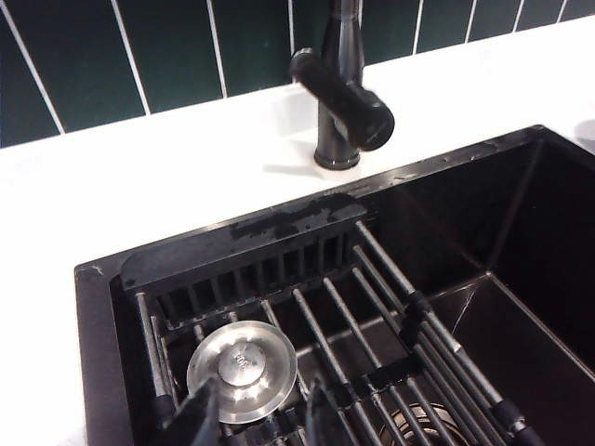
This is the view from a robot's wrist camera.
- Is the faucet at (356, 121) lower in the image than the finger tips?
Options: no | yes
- no
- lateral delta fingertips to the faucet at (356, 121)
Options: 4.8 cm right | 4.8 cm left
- 4.8 cm right
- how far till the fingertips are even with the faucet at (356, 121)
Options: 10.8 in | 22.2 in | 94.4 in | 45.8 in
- 10.8 in
